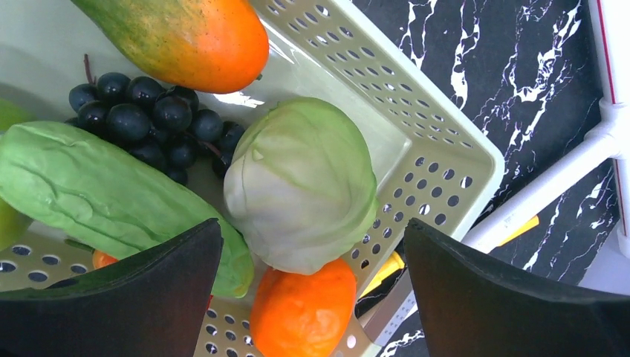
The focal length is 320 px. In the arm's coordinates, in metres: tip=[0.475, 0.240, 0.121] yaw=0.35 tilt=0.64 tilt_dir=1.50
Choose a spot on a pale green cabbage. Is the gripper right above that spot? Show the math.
Pale green cabbage: pixel (300, 185)
Going straight down, the gripper lands at: (308, 219)
Gap right in the image ≈ -0.003 m
Gap up in the image ≈ 0.017 m
Image right, in the arm's axes = (cos(yaw), sin(yaw)) = (cos(0.35), sin(0.35)) = (0.939, 0.343)
Image up, in the arm's axes = (-sin(yaw), cos(yaw)) = (-0.343, 0.939)
Move = gap right × image right + gap up × image up = -0.003 × (0.939, 0.343) + 0.017 × (-0.343, 0.939) = (-0.009, 0.015) m
New position = tip + move = (0.475, 0.240) + (-0.009, 0.015) = (0.466, 0.255) m
Distance to move = √((-0.009)² + 0.015²) = 0.017 m
Lined up (within 0.02 m)? 0.017 < 0.02, so yes
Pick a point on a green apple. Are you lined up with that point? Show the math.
Green apple: pixel (14, 221)
Going straight down, the gripper lands at: (308, 219)
Gap right in the image ≈ -0.133 m
Gap up in the image ≈ 0.001 m
Image right, in the arm's axes = (cos(yaw), sin(yaw)) = (cos(0.35), sin(0.35)) = (0.939, 0.343)
Image up, in the arm's axes = (-sin(yaw), cos(yaw)) = (-0.343, 0.939)
Move = gap right × image right + gap up × image up = -0.133 × (0.939, 0.343) + 0.001 × (-0.343, 0.939) = (-0.125, -0.045) m
New position = tip + move = (0.475, 0.240) + (-0.125, -0.045) = (0.350, 0.195) m
Distance to move = √((-0.125)² + (-0.045)²) = 0.133 m
Lined up (within 0.02 m)? 0.133 ≥ 0.02, so no
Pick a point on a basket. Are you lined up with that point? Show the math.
Basket: pixel (337, 63)
Going straight down, the gripper lands at: (308, 219)
Gap right in the image ≈ 0.039 m
Gap up in the image ≈ 0.074 m
Image right, in the arm's axes = (cos(yaw), sin(yaw)) = (cos(0.35), sin(0.35)) = (0.939, 0.343)
Image up, in the arm's axes = (-sin(yaw), cos(yaw)) = (-0.343, 0.939)
Move = gap right × image right + gap up × image up = 0.039 × (0.939, 0.343) + 0.074 × (-0.343, 0.939) = (0.011, 0.083) m
New position = tip + move = (0.475, 0.240) + (0.011, 0.083) = (0.486, 0.323) m
Distance to move = √(0.011² + 0.083²) = 0.084 m
Lined up (within 0.02 m)? 0.084 ≥ 0.02, so no
